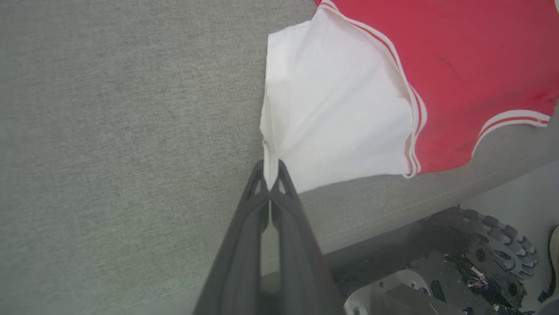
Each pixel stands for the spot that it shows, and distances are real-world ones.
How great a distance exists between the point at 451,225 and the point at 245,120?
0.450 metres

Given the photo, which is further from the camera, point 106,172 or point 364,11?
point 364,11

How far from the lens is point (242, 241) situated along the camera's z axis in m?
0.062

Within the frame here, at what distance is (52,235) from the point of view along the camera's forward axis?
5.21 inches

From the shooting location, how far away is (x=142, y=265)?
0.469ft

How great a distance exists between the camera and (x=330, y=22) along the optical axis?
0.184 m

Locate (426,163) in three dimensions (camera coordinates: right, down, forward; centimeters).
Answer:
(13.5, 1.2, 19.2)

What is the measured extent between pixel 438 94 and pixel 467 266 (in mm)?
353

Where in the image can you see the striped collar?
(511, 120)

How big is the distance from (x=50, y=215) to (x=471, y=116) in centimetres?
36.0

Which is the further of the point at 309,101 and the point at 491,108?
the point at 491,108

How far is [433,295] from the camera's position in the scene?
34.0 centimetres

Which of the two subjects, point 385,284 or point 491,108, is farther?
point 385,284

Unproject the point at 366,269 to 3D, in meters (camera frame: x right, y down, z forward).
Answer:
(0.148, 0.199, 0.351)

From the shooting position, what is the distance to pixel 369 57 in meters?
0.184

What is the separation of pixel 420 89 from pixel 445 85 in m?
0.032

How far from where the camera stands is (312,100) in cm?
16.7

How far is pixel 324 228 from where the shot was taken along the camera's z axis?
0.579ft
